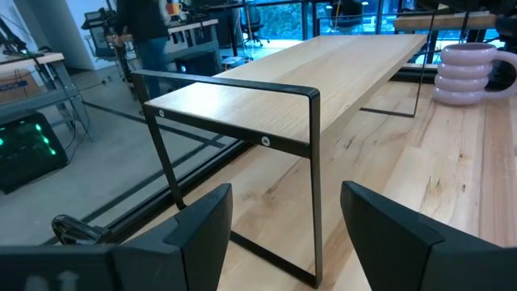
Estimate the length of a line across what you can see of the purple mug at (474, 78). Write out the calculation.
Real span ≈ 11.8 cm
Edge pixels: (474, 43), (474, 103)
Apparent span = 103 − 43 = 60 px
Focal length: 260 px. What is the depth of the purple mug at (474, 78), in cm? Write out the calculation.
Depth = focal length × real span ÷ apparent span = 260 × 11.8 ÷ 60 = 51.1 cm
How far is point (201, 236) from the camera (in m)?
0.069
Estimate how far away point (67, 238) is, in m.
0.297
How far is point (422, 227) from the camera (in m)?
0.065
